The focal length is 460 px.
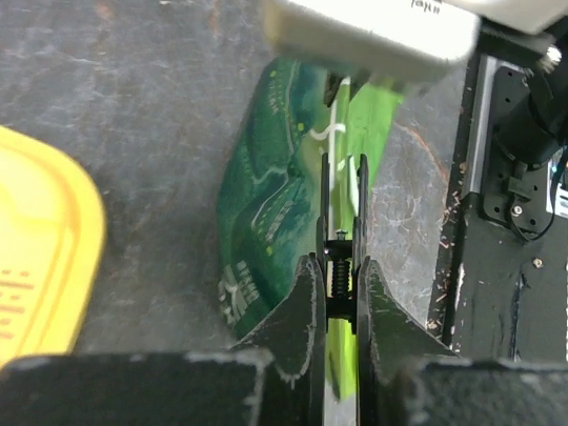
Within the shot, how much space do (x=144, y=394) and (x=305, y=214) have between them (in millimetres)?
210

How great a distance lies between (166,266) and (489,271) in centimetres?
28.4

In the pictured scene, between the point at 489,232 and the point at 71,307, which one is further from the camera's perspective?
the point at 489,232

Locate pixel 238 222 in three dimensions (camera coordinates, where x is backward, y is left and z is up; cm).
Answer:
(-29.1, 2.7, -0.6)

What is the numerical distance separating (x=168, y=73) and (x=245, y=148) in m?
0.175

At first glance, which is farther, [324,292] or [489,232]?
[489,232]

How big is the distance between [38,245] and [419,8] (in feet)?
0.853

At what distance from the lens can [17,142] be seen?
30.4 cm

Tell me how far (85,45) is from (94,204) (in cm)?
21.4

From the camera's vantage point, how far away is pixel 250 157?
1.000ft

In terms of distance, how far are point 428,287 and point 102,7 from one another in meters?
0.405

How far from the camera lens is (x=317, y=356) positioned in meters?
0.078

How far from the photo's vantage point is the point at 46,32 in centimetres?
44.2

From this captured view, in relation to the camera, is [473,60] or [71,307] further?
[473,60]

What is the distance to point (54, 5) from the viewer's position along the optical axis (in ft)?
1.490

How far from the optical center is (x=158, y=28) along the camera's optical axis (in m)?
0.460

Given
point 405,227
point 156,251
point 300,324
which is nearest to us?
point 300,324

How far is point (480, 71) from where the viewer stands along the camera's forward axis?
0.495m

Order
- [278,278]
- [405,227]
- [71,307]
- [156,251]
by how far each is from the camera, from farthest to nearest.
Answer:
1. [405,227]
2. [156,251]
3. [71,307]
4. [278,278]

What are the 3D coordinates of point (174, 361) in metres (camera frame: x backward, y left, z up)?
(-0.036, 0.008, -0.011)

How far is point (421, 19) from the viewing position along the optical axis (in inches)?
2.96

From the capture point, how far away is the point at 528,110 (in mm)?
402

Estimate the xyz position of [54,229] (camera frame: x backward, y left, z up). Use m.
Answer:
(-0.277, 0.128, -0.009)
